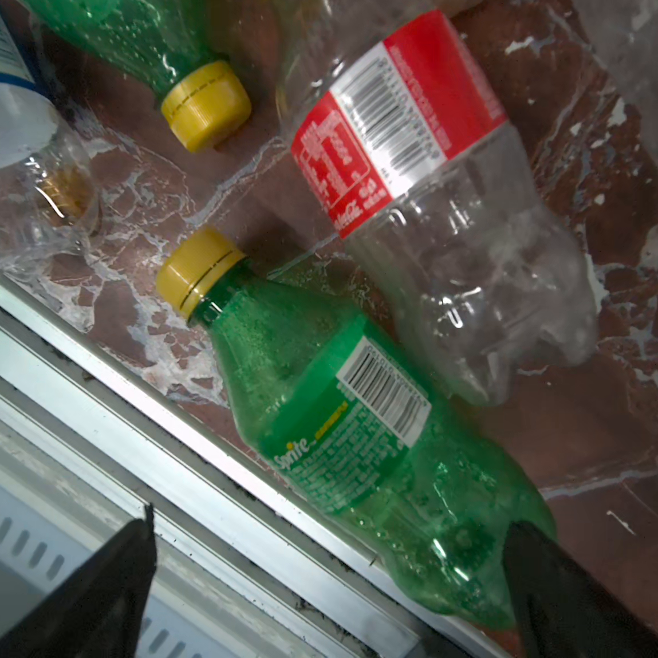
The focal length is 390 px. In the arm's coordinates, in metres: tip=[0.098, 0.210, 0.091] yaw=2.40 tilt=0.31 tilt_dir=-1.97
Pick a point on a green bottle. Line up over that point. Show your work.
Green bottle: at (345, 418)
Spot straight below the gripper: (329, 480)
Offset right in the image ≈ 0.004 m
Offset up in the image ≈ 0.019 m
Image right, in the arm's axes = (cos(yaw), sin(yaw)) = (cos(2.40), sin(2.40)) = (-0.737, 0.675)
Image up, in the arm's axes = (-sin(yaw), cos(yaw)) = (-0.675, -0.737)
Move = offset right · image right + offset up · image up = 0.004 · (-0.737, 0.675) + 0.019 · (-0.675, -0.737) = (-0.016, -0.011) m
Goal = tip + move = (0.098, 0.210) + (-0.016, -0.011) = (0.082, 0.199) m
Length of the move = √((-0.016)² + (-0.011)²) = 0.019 m
Lined up before moving (within 0.02 m)? 0.019 < 0.02, so yes
